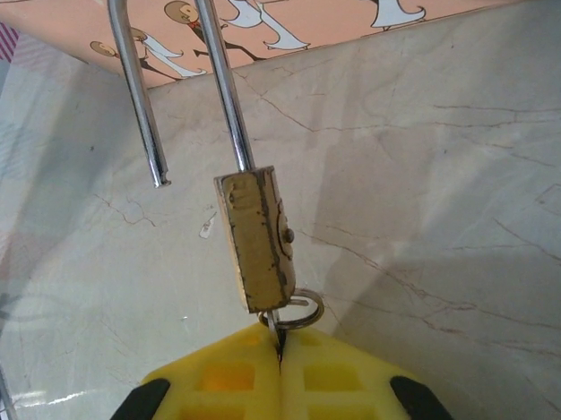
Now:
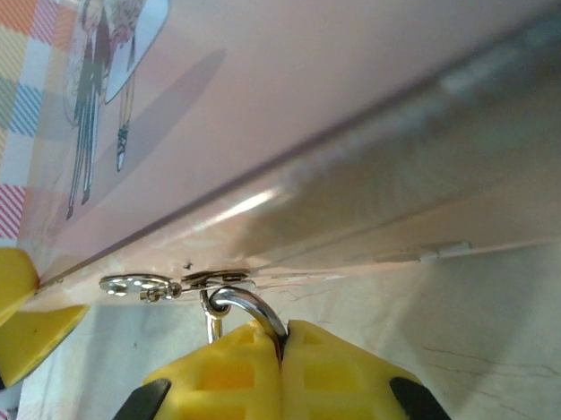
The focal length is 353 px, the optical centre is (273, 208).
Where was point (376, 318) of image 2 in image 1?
[383, 82]
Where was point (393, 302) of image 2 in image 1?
[411, 61]
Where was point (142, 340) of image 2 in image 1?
[101, 141]
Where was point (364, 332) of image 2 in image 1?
[363, 99]
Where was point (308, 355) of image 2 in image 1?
on the gripper
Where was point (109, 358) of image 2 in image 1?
[62, 163]
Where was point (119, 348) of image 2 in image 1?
[74, 152]
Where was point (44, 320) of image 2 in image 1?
out of view
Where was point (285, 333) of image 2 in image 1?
on the gripper
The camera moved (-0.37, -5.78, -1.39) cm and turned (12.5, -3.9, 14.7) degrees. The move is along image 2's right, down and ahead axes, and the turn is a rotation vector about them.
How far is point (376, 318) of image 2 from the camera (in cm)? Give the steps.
Same point in image 1: (383, 82)
Lens distortion: small
Corrected for the turn = (383, 82) rotated by (-12.5, 3.9, -14.7) degrees = (377, 136)
Parallax in y = 136 - 318 = -182 px
Pixels from centre = 136 - 208 = -72 px
Depth = (focal length * move down - pixels from centre * move ahead) / parallax = (353 * (-5.78) - (-72) * (-1.39)) / (-182) = (-2040.34 - 100.08) / (-182) = -2140.42 / (-182) = 11.8 cm
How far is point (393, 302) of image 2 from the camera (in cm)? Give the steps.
Same point in image 1: (411, 61)
Lens distortion: small
Corrected for the turn = (411, 61) rotated by (-12.5, 3.9, -14.7) degrees = (397, 111)
Parallax in y = 111 - 302 = -191 px
Pixels from centre = 111 - 208 = -97 px
Depth = (focal length * move down - pixels from centre * move ahead) / parallax = (353 * (-5.78) - (-97) * (-1.39)) / (-191) = (-2040.34 - 134.83) / (-191) = -2175.17 / (-191) = 11.4 cm
